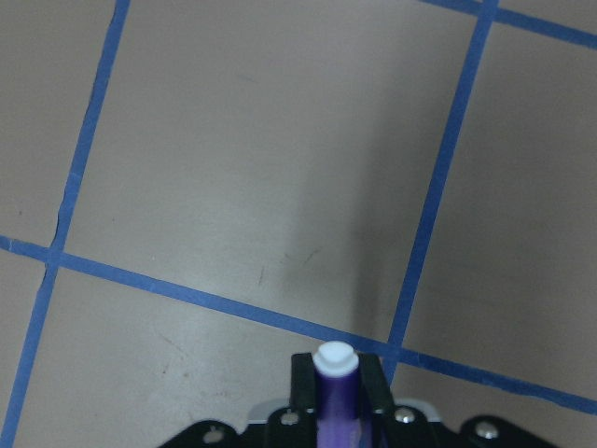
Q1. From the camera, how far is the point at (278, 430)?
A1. 10.9 centimetres

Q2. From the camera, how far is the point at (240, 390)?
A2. 29.9 centimetres

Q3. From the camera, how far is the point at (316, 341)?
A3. 29.8 centimetres

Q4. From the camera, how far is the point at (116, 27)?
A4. 29.6 centimetres

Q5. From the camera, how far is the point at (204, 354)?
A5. 29.9 centimetres

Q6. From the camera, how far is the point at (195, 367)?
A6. 29.9 centimetres

